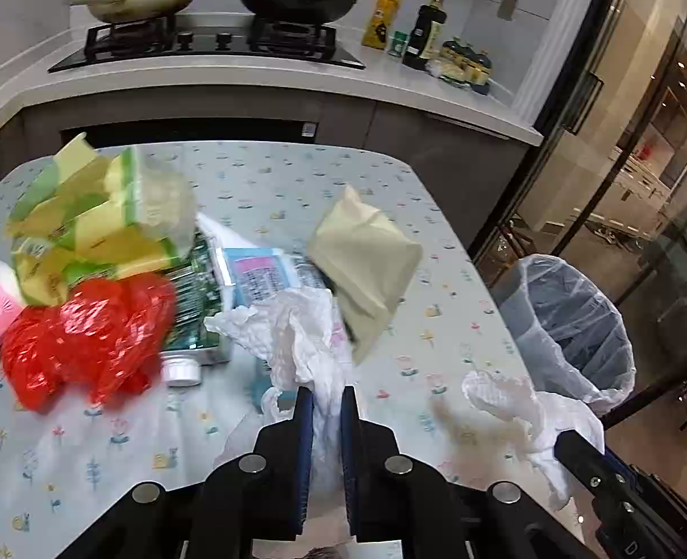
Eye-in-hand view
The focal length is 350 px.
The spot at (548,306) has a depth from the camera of 52.8 centimetres.
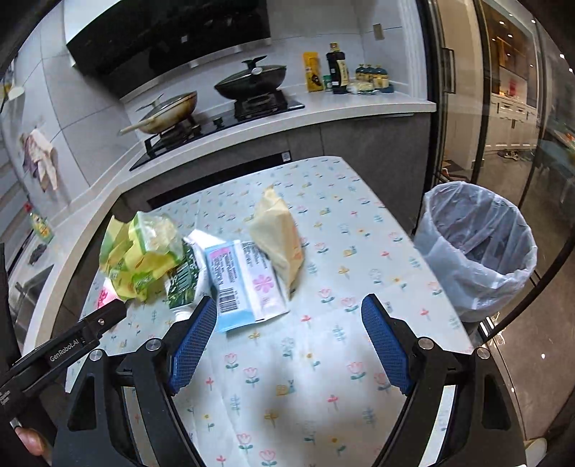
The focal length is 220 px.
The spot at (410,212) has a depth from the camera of 104.8 centimetres.
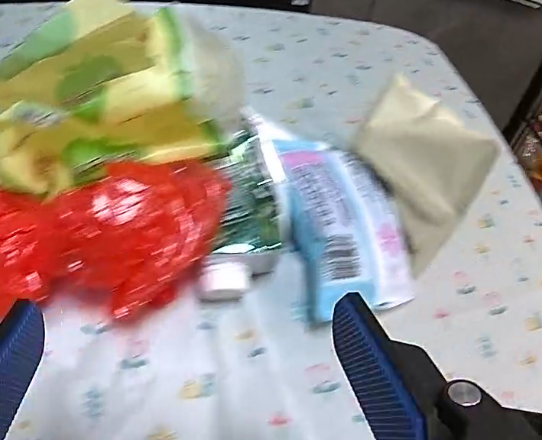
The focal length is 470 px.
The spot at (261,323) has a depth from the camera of 27.9 centimetres.
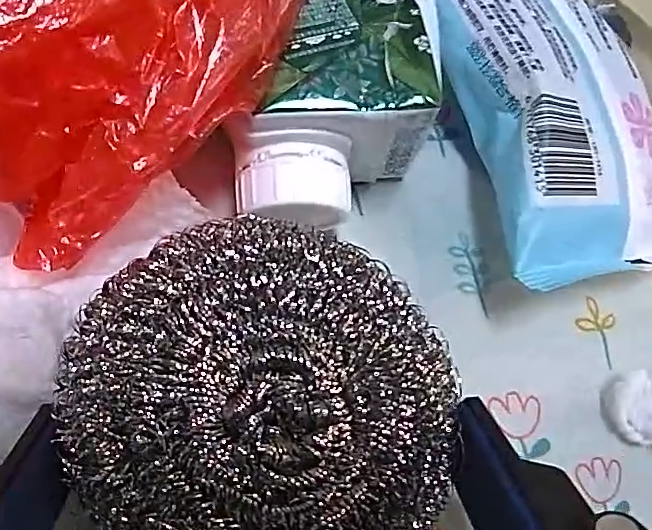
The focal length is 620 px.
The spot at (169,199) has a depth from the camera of 12.9 centimetres.
